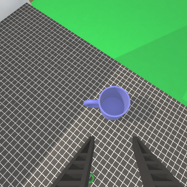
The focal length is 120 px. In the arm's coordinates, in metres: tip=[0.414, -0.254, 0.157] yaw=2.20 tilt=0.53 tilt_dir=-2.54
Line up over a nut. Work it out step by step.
Nut: pixel (93, 178)
Where the gripper would land: (108, 133)
Error right in the image ≈ -0.033 m
Error up in the image ≈ -0.095 m
Image right, in the arm's axes = (cos(yaw), sin(yaw)) = (cos(2.20), sin(2.20)) = (-0.589, 0.808)
Image up, in the arm's axes = (-sin(yaw), cos(yaw)) = (-0.808, -0.589)
Move = error right * image right + error up * image up = -0.033 * (-0.589, 0.808) + (-0.095) * (-0.808, -0.589) = (0.096, 0.029) m
Goal = tip + move = (0.414, -0.254) + (0.096, 0.029) = (0.510, -0.225) m
Distance to move = sqrt(0.096^2 + 0.029^2) = 0.100 m
Lined up before moving (within 0.02 m)? 0.100 >= 0.02, so no
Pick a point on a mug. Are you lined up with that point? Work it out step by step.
Mug: pixel (111, 102)
Where the gripper would land: (108, 133)
Error right in the image ≈ 0.007 m
Error up in the image ≈ 0.081 m
Image right, in the arm's axes = (cos(yaw), sin(yaw)) = (cos(2.20), sin(2.20)) = (-0.589, 0.808)
Image up, in the arm's axes = (-sin(yaw), cos(yaw)) = (-0.808, -0.589)
Move = error right * image right + error up * image up = 0.007 * (-0.589, 0.808) + 0.081 * (-0.808, -0.589) = (-0.070, -0.042) m
Goal = tip + move = (0.414, -0.254) + (-0.070, -0.042) = (0.344, -0.296) m
Distance to move = sqrt((-0.070)^2 + (-0.042)^2) = 0.082 m
Lined up (within 0.02 m)? 0.082 >= 0.02, so no
